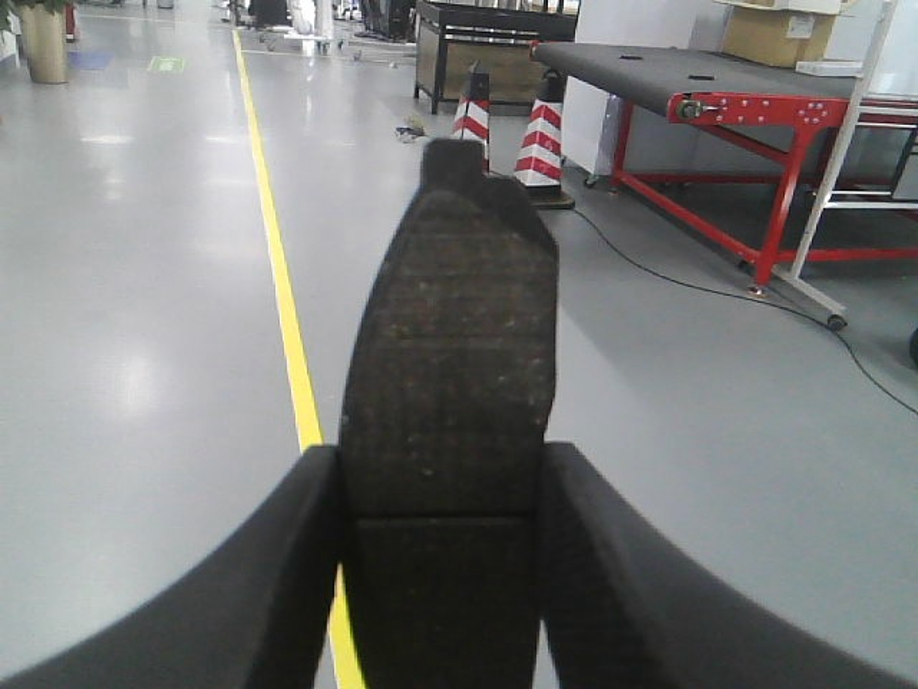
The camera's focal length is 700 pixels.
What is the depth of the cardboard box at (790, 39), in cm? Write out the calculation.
Physical span ≈ 50.8 cm
Endpoints: (726, 32), (826, 43)
Span in the image = √((826 − 726)² + (43 − 32)²) = 101 px
Depth = focal length × physical span / span in the image = 700 × 50.8 / 101 = 352.1 cm
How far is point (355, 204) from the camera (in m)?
3.375
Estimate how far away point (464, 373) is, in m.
0.115
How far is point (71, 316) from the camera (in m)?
2.186
